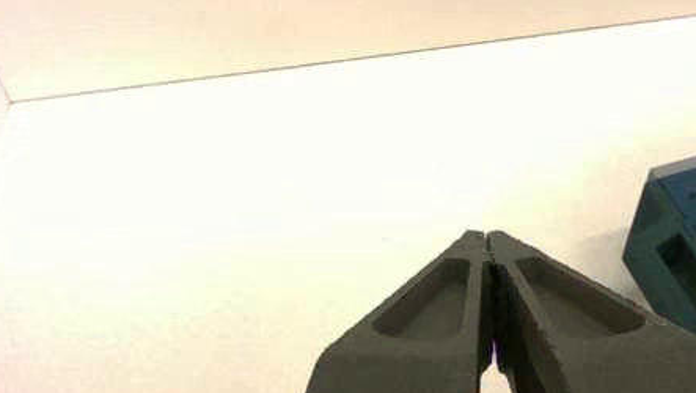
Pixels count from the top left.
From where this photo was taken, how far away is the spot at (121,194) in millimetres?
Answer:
622
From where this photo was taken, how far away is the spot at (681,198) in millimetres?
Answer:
438
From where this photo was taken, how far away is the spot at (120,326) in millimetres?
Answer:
536
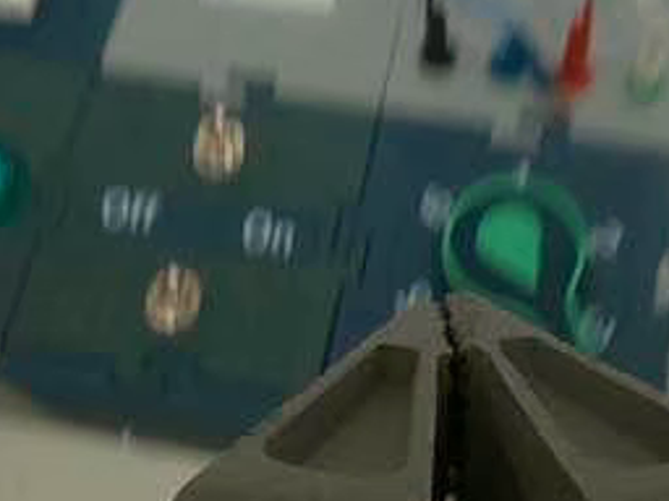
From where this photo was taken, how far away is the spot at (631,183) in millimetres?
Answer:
344
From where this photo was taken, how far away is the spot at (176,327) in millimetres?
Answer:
343
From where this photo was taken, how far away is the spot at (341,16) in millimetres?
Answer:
378
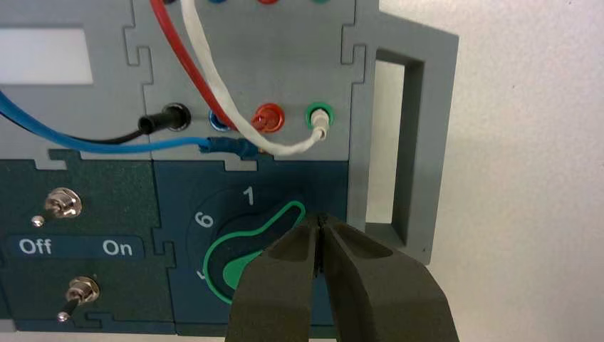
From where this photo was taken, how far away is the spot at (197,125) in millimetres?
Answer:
147
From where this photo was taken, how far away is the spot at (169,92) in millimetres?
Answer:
143
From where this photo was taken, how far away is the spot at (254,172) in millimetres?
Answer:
153
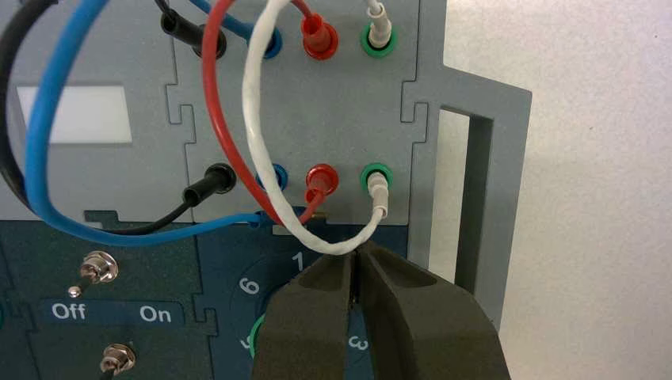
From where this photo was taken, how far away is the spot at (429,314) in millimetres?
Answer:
64
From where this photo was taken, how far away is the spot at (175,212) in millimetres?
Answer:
112
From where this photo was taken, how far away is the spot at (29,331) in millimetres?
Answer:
177
